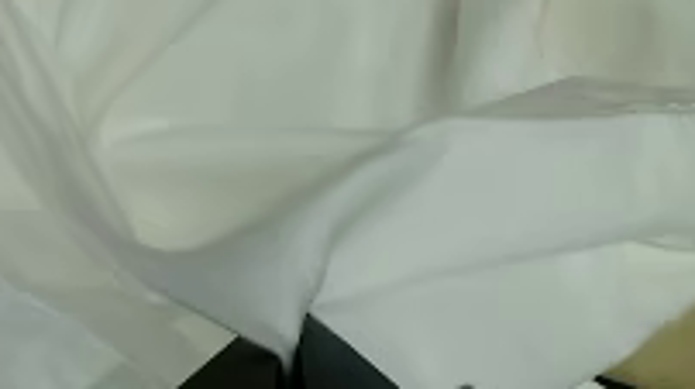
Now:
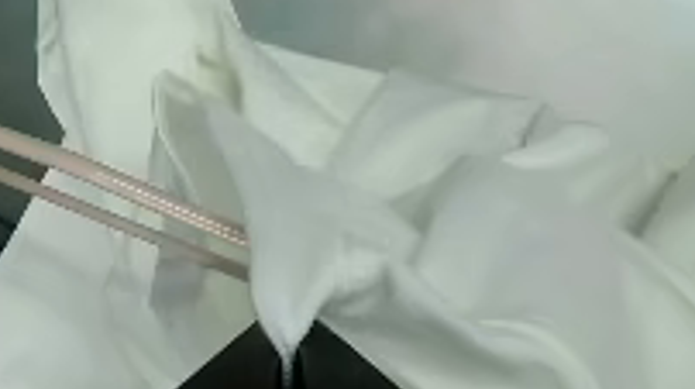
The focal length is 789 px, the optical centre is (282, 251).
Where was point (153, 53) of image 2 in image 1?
out of view
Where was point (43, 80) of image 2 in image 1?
out of view
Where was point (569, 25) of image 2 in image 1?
out of view
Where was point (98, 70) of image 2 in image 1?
out of view
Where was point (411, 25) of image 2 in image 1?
out of view
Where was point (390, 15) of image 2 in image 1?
out of view
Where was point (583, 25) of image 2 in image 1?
out of view
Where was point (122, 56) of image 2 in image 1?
out of view
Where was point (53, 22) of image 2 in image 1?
out of view
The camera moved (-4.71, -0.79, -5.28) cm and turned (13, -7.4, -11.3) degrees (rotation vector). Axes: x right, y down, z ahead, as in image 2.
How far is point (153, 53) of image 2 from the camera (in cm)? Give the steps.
Same point in image 1: out of view, so can't triangulate
Depth ~ 46.1 cm
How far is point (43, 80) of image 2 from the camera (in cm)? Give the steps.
Same point in image 1: out of view, so can't triangulate
Depth ~ 49.5 cm
